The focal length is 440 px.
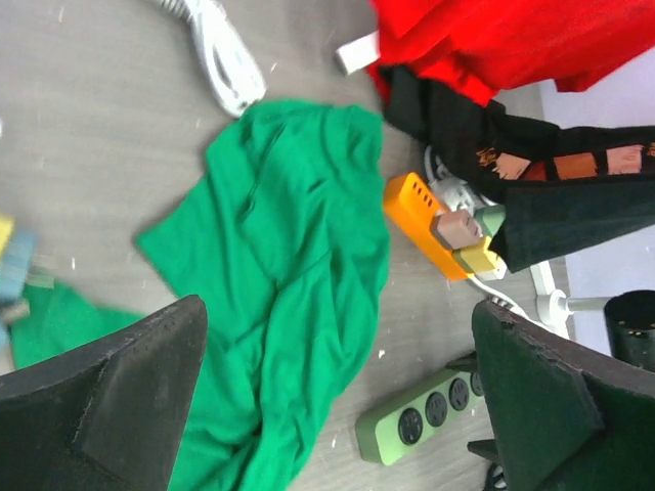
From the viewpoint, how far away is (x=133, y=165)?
346 mm

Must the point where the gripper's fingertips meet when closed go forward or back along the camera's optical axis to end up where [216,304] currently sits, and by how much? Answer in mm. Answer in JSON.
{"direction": "forward", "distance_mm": 216}

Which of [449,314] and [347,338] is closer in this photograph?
[347,338]

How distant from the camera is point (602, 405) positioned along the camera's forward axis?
6.9 centimetres

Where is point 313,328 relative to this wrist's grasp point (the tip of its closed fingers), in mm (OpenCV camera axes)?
(-15, 54, 238)

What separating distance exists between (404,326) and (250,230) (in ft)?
0.75

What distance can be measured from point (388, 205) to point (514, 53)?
24.0 centimetres

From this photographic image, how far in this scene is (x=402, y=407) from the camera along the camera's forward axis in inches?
17.67

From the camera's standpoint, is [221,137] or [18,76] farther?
[221,137]

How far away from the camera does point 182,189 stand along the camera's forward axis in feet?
1.21

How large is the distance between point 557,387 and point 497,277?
0.55 meters

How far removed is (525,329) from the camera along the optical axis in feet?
0.34

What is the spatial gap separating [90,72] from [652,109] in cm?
83.6

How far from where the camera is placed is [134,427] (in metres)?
0.10

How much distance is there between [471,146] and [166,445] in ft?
1.79

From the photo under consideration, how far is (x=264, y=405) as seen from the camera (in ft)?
1.15

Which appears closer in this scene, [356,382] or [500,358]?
[500,358]

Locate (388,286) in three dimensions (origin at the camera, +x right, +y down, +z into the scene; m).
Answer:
(0.070, 0.047, 0.502)

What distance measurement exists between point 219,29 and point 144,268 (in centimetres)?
20.7

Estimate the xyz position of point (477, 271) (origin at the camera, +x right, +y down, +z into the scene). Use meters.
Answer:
(0.184, 0.032, 0.535)

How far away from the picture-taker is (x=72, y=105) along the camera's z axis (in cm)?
32.5

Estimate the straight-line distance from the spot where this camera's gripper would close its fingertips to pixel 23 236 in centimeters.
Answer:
23.3

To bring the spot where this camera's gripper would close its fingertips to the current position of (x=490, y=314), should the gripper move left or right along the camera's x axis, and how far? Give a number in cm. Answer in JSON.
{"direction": "right", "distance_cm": 4.3}

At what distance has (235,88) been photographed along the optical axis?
381 mm

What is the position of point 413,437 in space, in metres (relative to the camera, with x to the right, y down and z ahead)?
(0.089, 0.197, 0.448)

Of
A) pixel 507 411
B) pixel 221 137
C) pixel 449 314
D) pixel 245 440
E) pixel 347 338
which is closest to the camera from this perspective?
pixel 507 411

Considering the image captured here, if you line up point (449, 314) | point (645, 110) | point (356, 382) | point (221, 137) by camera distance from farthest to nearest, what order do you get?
point (645, 110)
point (449, 314)
point (356, 382)
point (221, 137)
